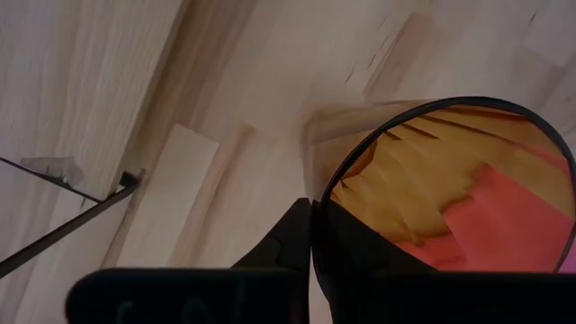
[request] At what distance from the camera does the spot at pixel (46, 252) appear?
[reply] 27.5 cm, roughly.
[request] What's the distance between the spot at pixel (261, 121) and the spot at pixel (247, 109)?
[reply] 1.5 cm
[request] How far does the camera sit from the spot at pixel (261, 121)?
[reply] The spot at pixel (261, 121) sits about 24.7 cm away.
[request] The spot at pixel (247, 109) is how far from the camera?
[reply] It's roughly 24.5 cm from the lens.
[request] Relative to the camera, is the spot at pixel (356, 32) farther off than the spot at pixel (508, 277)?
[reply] Yes.
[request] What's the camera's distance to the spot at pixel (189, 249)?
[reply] Around 27.7 cm.
